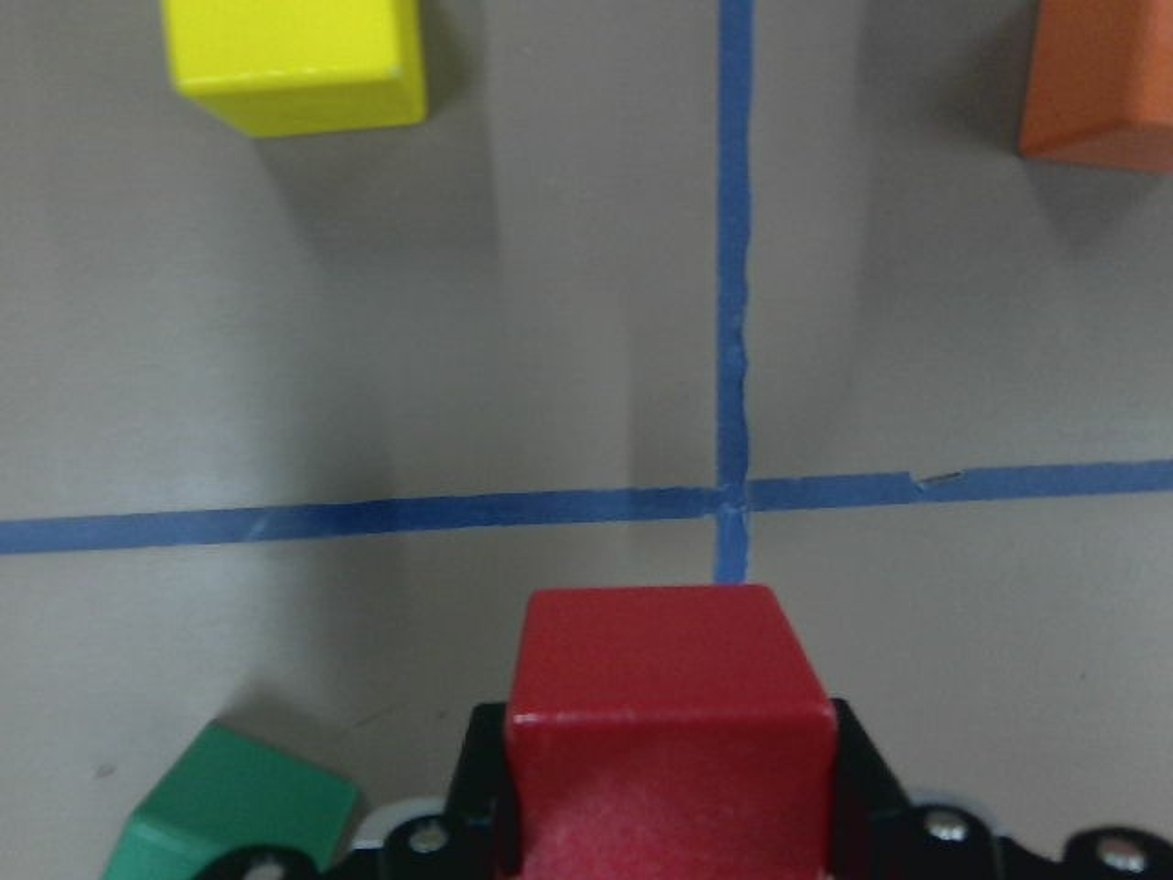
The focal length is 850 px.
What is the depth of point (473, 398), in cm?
24.5
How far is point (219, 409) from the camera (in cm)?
24.2
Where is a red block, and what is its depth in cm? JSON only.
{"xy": [669, 737], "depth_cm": 12.7}
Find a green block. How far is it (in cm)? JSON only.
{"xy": [233, 792], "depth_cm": 22.8}
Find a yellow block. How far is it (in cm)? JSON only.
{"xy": [279, 68], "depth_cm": 18.4}
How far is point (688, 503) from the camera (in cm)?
25.4
